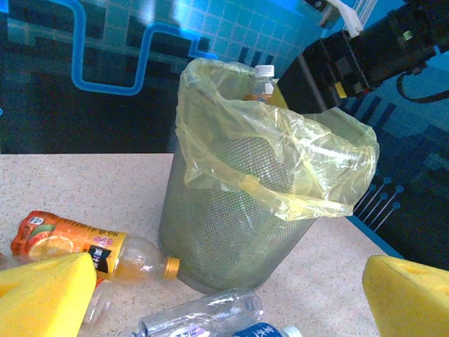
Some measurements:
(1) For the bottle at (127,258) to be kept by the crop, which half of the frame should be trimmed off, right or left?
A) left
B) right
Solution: B
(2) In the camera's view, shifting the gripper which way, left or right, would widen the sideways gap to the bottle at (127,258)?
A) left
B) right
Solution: B
